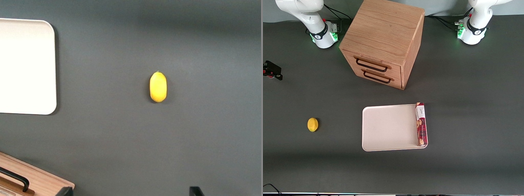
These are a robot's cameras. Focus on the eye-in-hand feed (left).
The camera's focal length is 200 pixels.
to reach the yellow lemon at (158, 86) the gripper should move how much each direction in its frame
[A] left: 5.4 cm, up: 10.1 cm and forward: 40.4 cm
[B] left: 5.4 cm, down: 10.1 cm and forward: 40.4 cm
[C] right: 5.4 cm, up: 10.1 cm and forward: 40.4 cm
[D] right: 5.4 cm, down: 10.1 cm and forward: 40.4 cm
C

